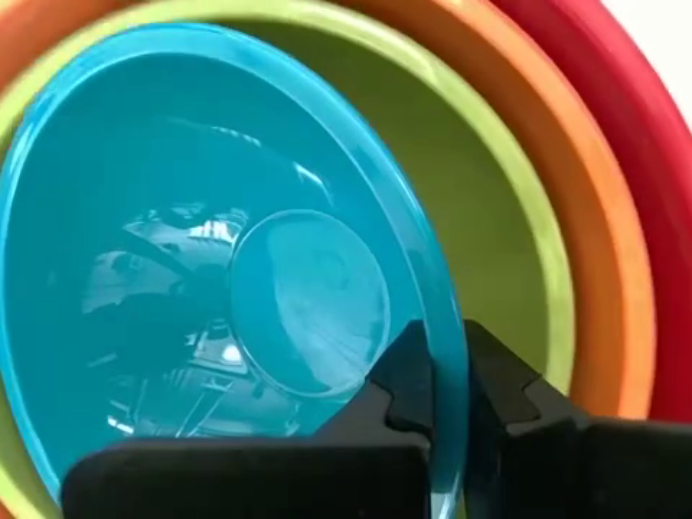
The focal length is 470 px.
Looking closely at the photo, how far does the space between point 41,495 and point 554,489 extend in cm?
19.0

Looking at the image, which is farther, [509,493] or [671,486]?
[509,493]

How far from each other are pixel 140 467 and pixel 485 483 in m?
0.048

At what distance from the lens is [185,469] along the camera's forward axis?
0.035 m

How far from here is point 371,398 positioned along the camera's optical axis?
0.067m

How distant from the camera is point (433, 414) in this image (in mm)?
65

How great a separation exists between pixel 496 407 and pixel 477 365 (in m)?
0.015

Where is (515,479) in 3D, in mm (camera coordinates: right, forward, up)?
(20, 53, -26)

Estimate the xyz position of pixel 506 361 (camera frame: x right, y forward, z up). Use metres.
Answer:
(0.028, 0.078, -0.018)

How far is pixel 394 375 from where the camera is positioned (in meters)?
0.075

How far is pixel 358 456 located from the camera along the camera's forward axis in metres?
0.034

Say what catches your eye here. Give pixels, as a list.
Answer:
- teal bowl (208, 289)

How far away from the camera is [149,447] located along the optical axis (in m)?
0.036

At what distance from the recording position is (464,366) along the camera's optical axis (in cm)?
7.8

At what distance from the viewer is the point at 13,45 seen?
158mm

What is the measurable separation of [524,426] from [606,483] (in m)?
0.024
